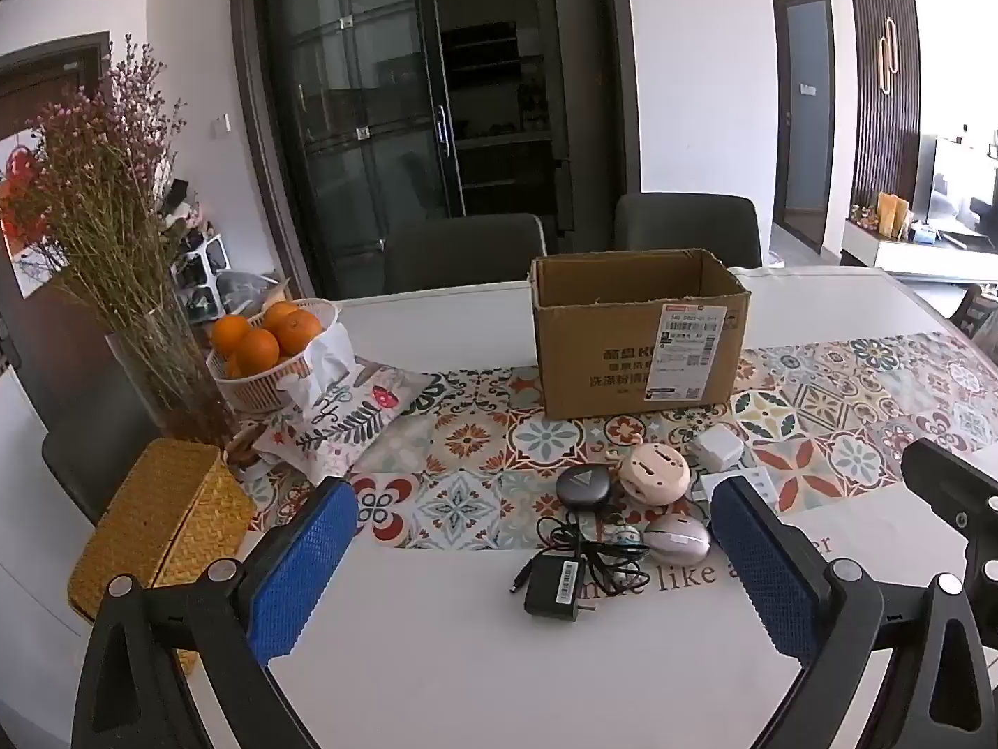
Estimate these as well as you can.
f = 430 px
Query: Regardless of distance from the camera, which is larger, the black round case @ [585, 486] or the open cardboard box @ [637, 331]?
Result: the open cardboard box
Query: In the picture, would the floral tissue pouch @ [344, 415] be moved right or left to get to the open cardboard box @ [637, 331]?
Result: right
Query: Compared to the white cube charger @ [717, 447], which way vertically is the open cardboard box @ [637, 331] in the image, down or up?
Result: up
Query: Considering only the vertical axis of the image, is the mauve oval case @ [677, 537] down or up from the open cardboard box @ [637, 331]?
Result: down
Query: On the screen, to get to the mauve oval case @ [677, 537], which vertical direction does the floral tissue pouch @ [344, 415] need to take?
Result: down
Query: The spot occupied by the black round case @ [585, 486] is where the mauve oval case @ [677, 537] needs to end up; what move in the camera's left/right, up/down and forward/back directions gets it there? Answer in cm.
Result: left: 7.6cm, up: 3.2cm and forward: 6.3cm
